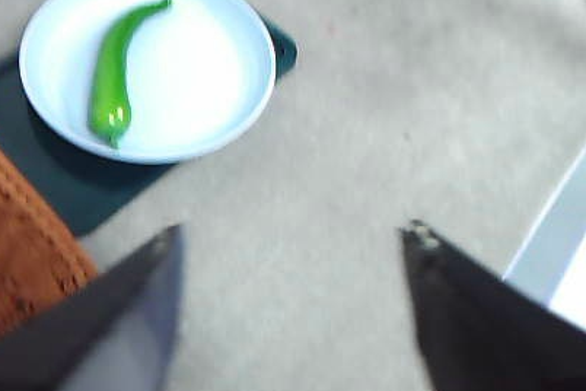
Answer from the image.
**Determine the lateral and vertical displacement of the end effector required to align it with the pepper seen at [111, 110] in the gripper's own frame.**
13.8 cm to the left; 10.2 cm down

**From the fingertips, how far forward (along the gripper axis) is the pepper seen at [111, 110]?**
Roughly 35.1 cm

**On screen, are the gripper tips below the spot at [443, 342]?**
No

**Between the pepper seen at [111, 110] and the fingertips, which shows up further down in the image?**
The fingertips

